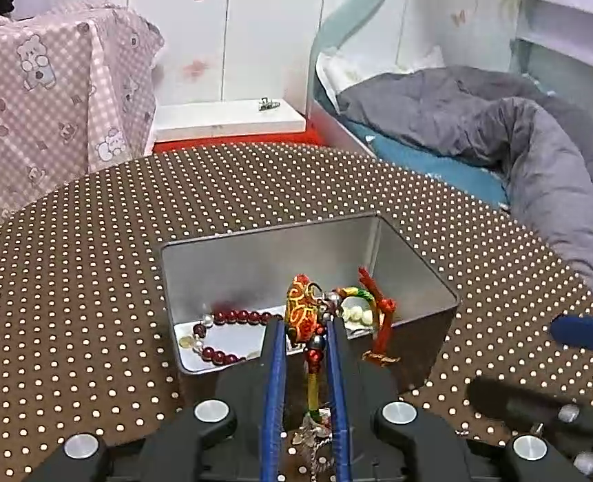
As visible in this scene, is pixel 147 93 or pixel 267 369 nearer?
pixel 267 369

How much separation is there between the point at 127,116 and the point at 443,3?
145.8 centimetres

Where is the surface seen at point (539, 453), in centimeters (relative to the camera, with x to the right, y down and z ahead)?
(4.4, 4.0, 6.2)

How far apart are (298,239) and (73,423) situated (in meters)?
0.173

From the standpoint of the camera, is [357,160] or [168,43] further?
[168,43]

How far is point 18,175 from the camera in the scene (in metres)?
0.882

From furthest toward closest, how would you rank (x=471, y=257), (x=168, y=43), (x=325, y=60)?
(x=325, y=60)
(x=168, y=43)
(x=471, y=257)

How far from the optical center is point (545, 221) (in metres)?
0.784

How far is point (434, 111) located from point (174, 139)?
2.916 feet

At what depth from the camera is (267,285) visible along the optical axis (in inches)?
10.75

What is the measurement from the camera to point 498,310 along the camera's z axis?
11.87 inches

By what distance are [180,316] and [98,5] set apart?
1390mm

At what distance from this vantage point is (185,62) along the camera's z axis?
5.049ft

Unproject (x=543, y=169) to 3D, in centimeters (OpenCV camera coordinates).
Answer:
(56.7, -16.2, 85.3)

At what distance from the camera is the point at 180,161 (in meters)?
0.466

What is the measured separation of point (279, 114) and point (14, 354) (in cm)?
144.6

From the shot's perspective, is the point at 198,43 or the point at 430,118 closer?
the point at 430,118

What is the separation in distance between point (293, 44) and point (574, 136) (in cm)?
113.8

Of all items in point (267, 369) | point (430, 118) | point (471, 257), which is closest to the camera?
point (267, 369)

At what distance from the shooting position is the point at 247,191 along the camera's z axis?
418mm

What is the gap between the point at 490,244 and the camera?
0.376 meters

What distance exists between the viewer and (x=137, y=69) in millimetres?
1215

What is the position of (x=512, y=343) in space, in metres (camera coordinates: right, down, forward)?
(0.154, 0.074, 0.270)
